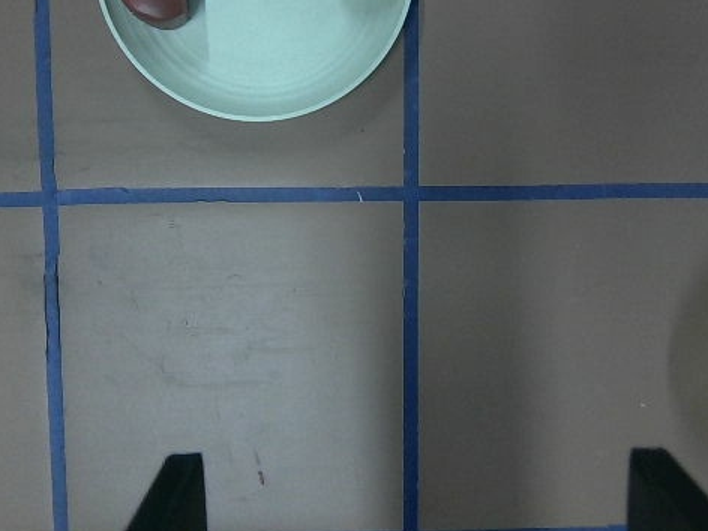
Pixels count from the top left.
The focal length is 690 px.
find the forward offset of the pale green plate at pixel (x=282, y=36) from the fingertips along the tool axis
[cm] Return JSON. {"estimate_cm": 30.9}
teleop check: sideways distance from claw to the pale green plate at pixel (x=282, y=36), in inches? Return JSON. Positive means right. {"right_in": -2.4}
